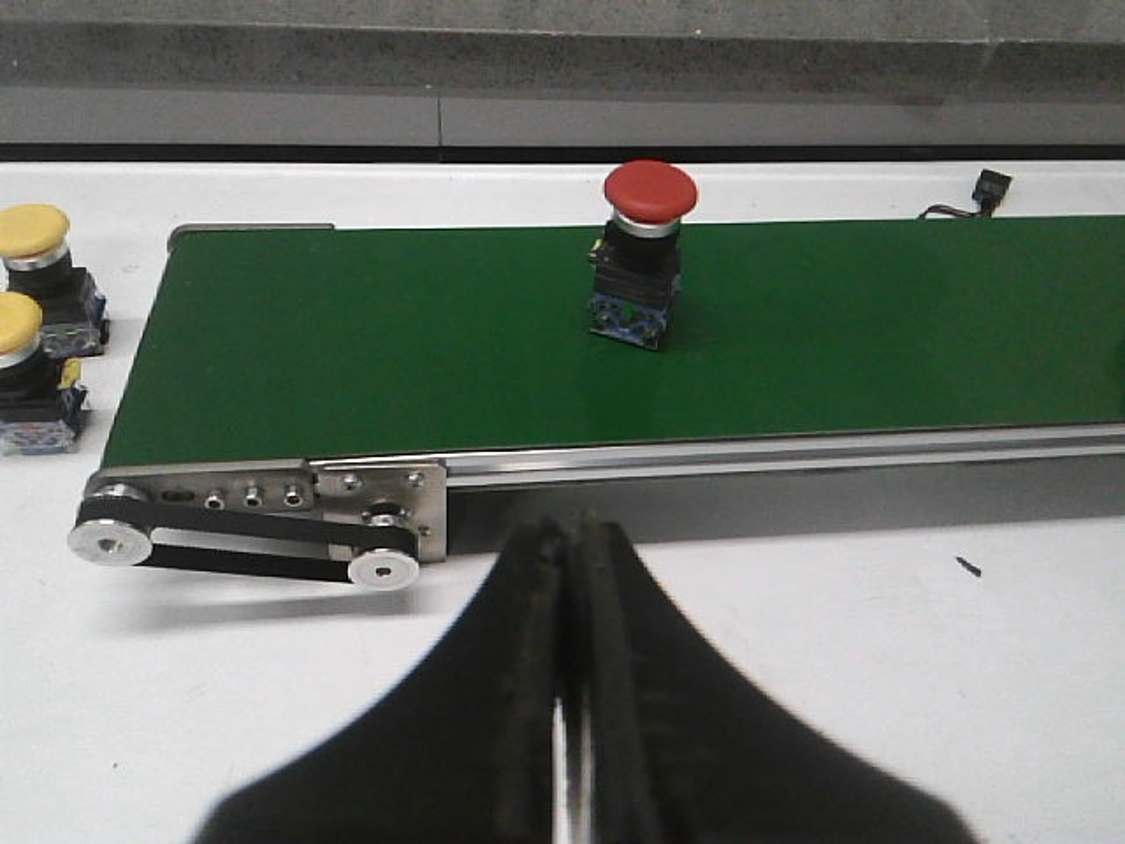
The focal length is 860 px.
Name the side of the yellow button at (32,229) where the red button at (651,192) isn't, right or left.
left
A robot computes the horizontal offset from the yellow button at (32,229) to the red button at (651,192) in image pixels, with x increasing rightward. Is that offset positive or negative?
positive
